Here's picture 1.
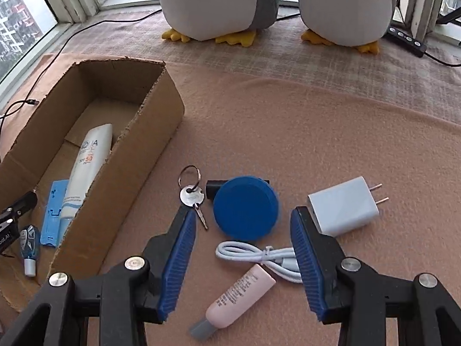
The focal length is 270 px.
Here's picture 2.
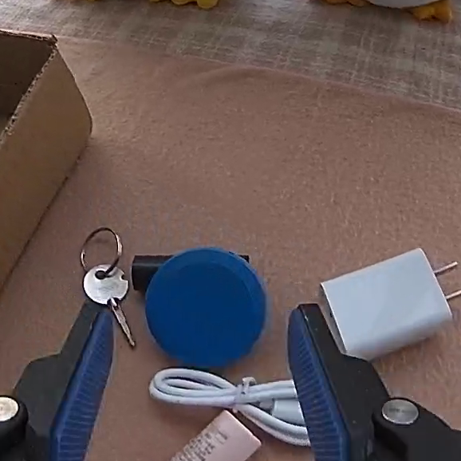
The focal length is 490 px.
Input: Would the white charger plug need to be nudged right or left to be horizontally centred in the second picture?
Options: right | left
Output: left
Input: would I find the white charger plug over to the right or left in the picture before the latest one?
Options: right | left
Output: right
